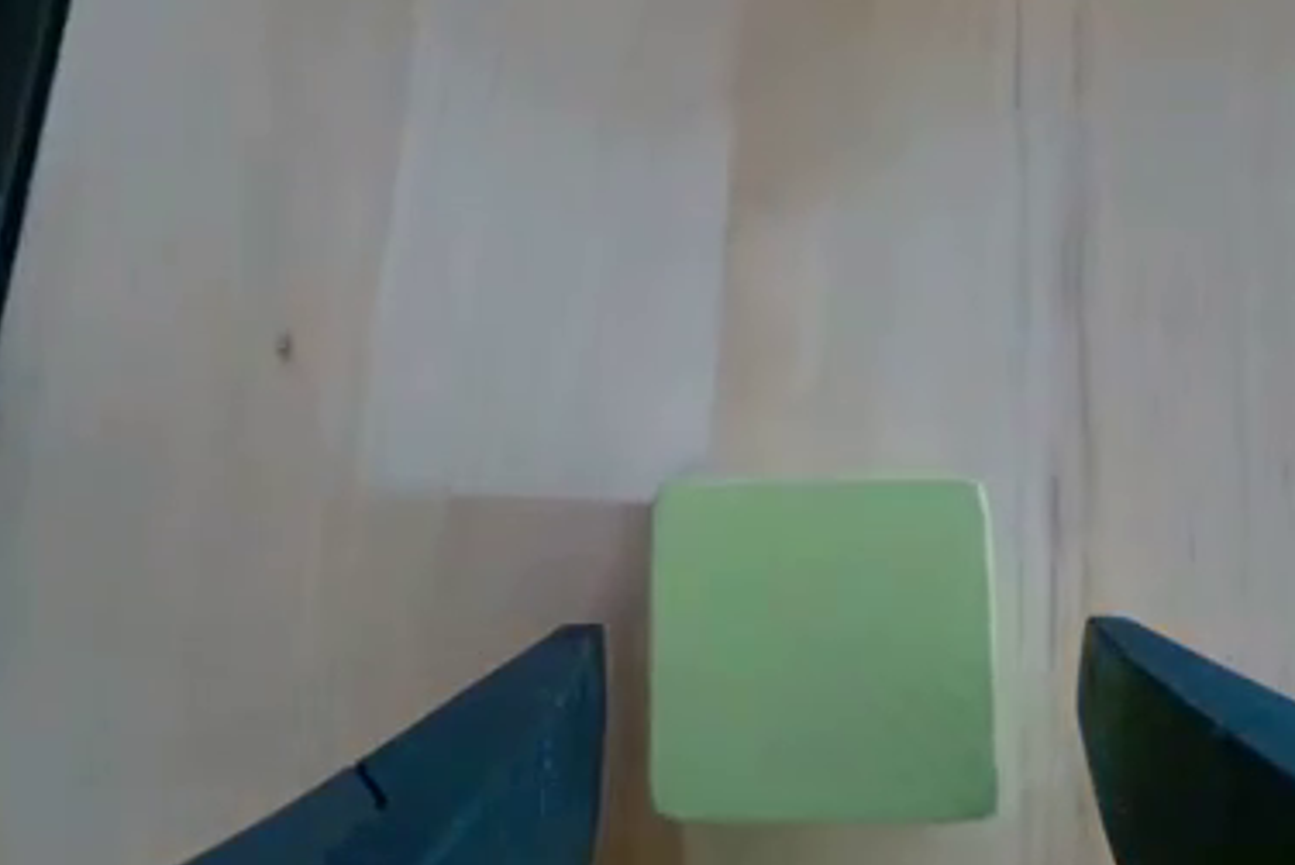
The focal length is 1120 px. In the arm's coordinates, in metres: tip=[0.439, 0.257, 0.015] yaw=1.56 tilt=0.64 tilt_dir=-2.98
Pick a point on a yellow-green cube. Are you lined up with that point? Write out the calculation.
Yellow-green cube: pixel (824, 653)
Where the gripper would land if lowered straight down: (853, 663)
Error right in the picture: about -0.002 m
Error up in the picture: about 0.000 m
Picture right, in the arm's axes = (cos(yaw), sin(yaw)) = (cos(1.56), sin(1.56)) = (0.011, 1.000)
Picture up, in the arm's axes = (-sin(yaw), cos(yaw)) = (-1.000, 0.011)
Move = error right * picture right + error up * picture up = -0.002 * (0.011, 1.000) + 0.000 * (-1.000, 0.011) = (0.000, -0.002) m
New position = tip + move = (0.439, 0.257) + (0.000, -0.002) = (0.439, 0.255) m
Distance to move = sqrt(0.000^2 + (-0.002)^2) = 0.002 m
Lined up (within 0.02 m)? 0.002 < 0.02, so yes
